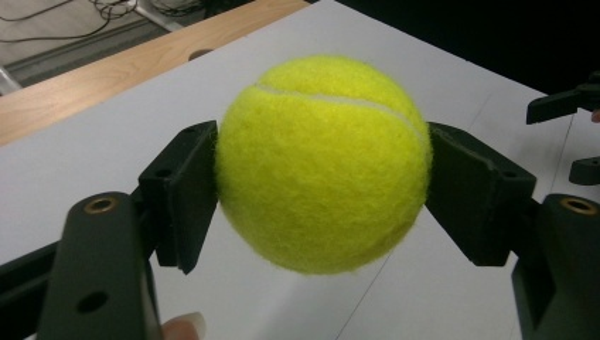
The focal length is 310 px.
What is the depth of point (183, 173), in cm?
7.8
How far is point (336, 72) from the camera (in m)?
0.09
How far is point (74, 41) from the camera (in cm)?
154.4
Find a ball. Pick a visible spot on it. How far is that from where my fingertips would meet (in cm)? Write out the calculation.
Where the fingertips would meet: pixel (313, 156), depth: about 10.8 cm
Ball: pixel (323, 172), depth: about 8.1 cm
Forward = object depth - fingertip depth = 8.1 - 10.8 = -2.7 cm
Right of the fingertips: about 0.1 cm
Down from the fingertips: about 0.5 cm
Straight-line distance = sqrt(forward^2 + right^2 + down^2) = sqrt((-2.7)^2 + 0.1^2 + 0.5^2) = 2.7 cm
